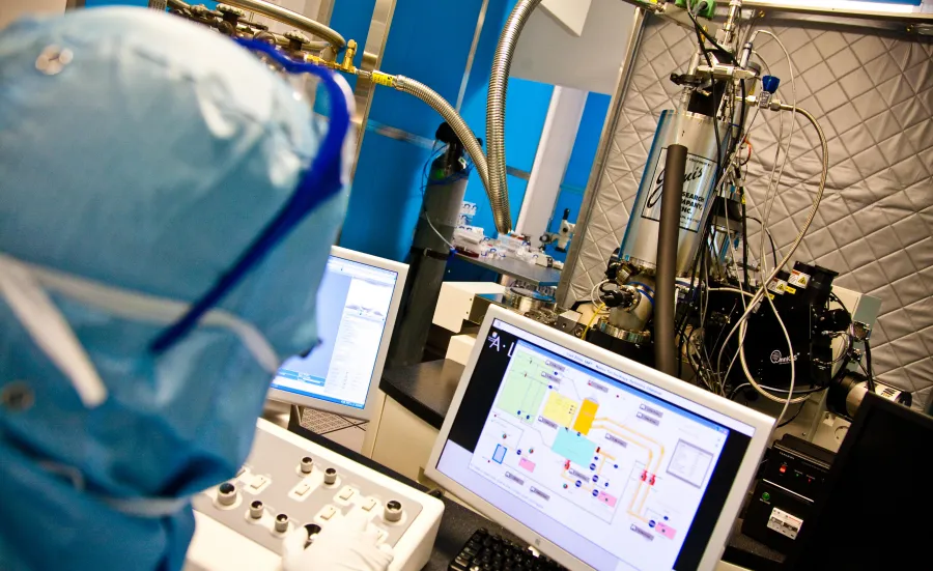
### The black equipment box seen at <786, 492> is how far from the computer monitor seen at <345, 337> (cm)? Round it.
around 92 centimetres

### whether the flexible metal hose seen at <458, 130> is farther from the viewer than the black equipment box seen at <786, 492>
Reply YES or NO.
YES

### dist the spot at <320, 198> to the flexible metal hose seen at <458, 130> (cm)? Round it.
around 182 centimetres

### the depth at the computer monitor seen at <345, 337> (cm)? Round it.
around 133 centimetres

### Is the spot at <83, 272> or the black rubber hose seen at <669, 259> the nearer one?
the spot at <83, 272>

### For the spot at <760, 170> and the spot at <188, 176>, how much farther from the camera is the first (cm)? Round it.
around 184 centimetres

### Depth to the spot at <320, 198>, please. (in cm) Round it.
around 59 centimetres

